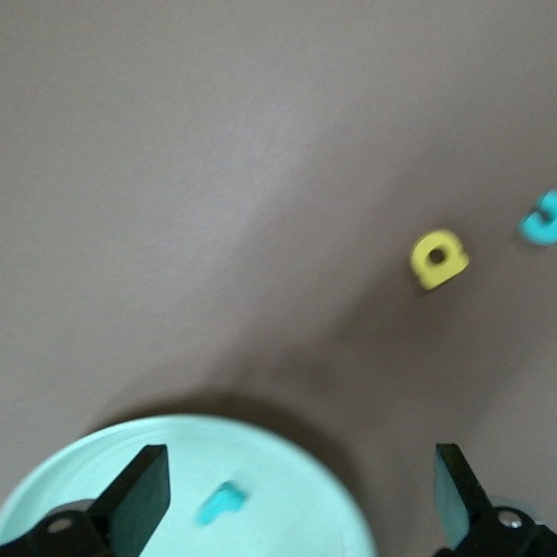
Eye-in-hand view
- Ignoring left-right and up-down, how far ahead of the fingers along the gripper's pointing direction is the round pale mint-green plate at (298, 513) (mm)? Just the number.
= 76
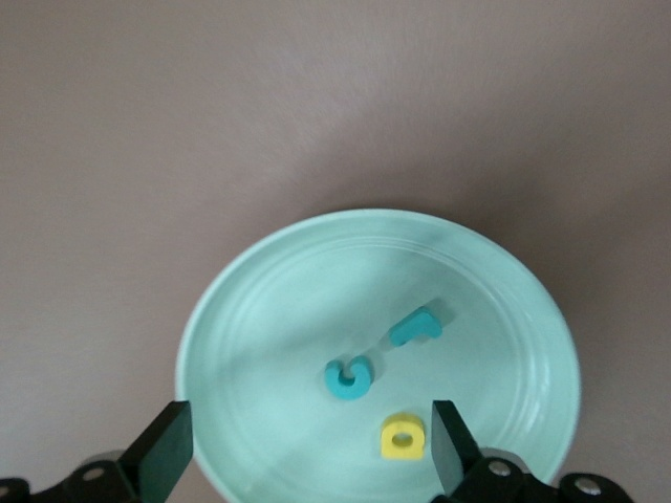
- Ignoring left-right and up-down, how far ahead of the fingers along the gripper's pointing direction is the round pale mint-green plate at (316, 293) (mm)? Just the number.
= 49
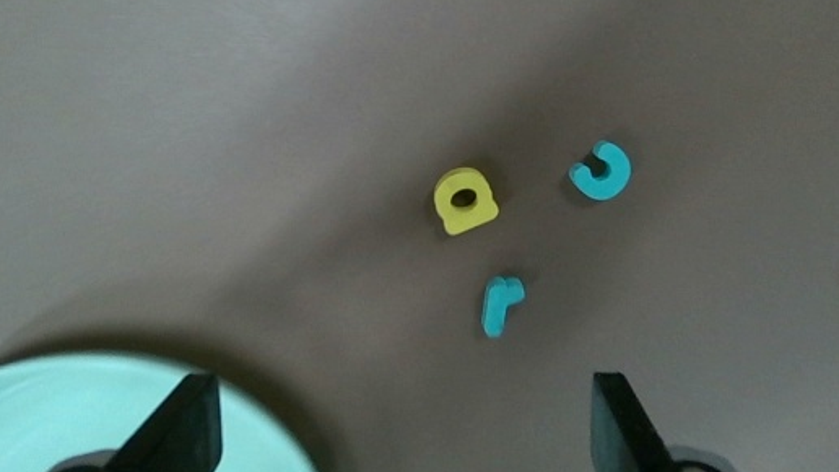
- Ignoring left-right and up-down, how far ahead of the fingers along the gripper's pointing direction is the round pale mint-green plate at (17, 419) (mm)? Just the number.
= 92
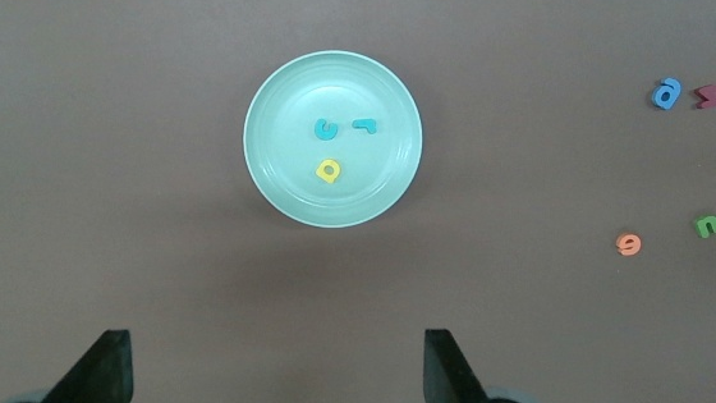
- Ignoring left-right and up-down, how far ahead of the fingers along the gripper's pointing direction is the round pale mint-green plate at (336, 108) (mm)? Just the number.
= 408
